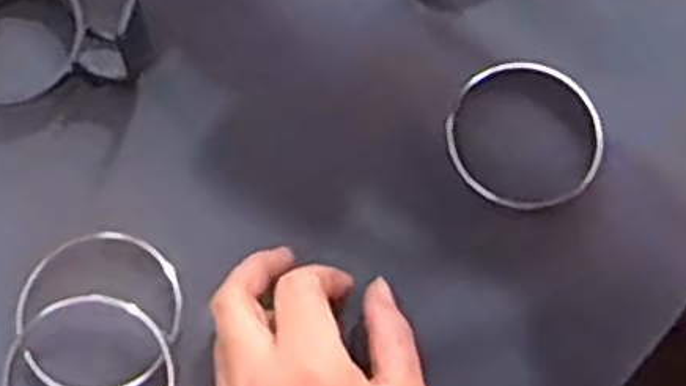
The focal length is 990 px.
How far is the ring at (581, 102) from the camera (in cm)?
45.9
